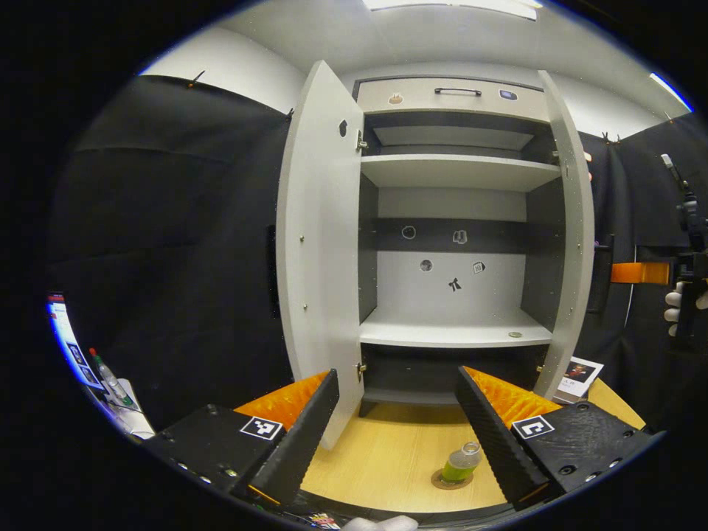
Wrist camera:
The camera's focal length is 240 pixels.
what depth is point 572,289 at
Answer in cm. 32.5 centimetres
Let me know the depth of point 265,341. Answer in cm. 103.7 centimetres
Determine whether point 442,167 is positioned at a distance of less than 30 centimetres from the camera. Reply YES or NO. NO
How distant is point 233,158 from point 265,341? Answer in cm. 92.2 centimetres
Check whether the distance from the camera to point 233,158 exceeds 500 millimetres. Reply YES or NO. YES
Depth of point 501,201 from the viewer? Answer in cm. 62.2 centimetres
